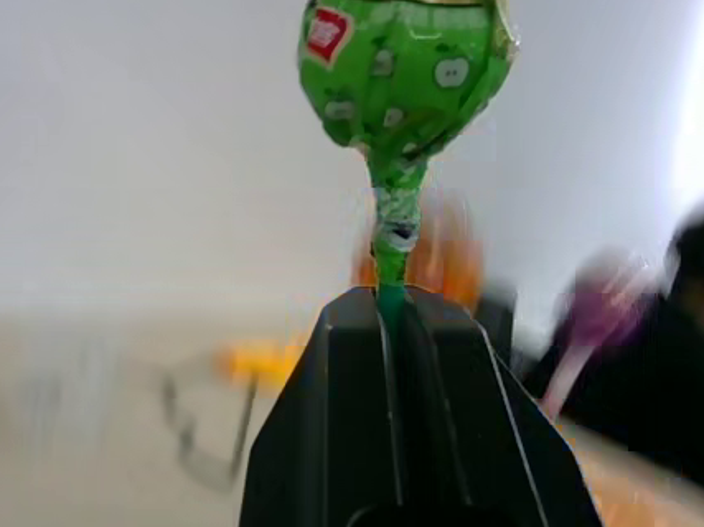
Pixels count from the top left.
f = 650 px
distance camera to the green lollipop at (404, 45) - 9.1 centimeters
distance camera to the surface at (389, 287) - 9.8 centimeters
distance camera to the surface at (380, 267) - 10.3 centimeters
distance camera to the surface at (462, 60) - 9.3 centimeters
distance camera to the surface at (393, 32) - 9.1 centimeters
distance camera to the surface at (426, 382) - 7.0 centimeters
